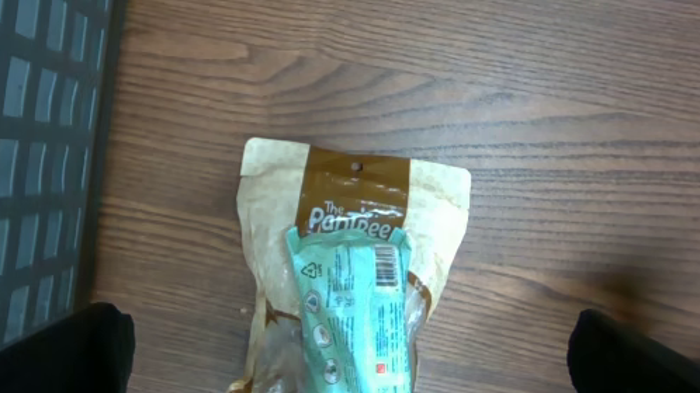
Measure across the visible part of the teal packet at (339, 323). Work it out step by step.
True size ≈ 6.2 cm
Edge pixels: (300, 325), (406, 322)
Apparent size = √((406 - 300)² + (325 - 322)²) = 106 px
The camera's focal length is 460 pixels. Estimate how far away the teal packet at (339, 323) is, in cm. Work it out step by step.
Depth = focal length × true size / apparent size = 460 × 6.2 / 106 = 26.9 cm
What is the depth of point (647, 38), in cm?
31.3
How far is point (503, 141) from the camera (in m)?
0.314
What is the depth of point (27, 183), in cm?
21.5
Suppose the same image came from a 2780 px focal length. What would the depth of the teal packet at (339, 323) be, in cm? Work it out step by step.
Depth = focal length × true size / apparent size = 2780 × 6.2 / 106 = 162.6 cm
